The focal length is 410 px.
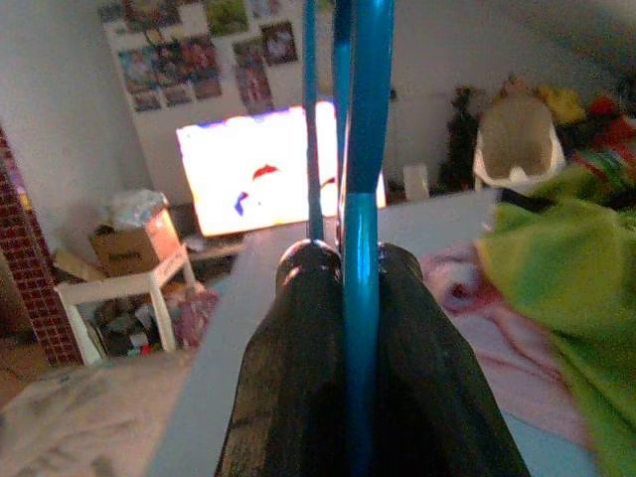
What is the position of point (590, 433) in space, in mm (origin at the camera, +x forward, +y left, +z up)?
(184, -123, -91)

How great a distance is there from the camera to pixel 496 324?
0.890ft

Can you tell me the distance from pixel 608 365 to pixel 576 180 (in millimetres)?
169

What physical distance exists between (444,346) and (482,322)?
0.237 meters

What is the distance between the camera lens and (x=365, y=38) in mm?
63

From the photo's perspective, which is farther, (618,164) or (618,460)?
(618,164)

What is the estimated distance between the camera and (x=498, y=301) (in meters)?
0.289

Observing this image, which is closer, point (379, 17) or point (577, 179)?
point (379, 17)

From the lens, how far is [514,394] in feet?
0.701

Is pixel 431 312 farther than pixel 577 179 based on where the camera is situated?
No

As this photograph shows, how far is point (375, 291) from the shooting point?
69 mm

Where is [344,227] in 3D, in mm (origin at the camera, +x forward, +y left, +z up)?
(74, -4, 2)

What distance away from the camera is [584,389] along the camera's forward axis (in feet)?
0.673

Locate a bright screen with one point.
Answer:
(257, 163)

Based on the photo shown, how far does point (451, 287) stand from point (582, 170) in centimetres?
14.4

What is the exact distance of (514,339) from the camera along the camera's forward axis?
25.2 cm

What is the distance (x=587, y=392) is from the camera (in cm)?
20.4
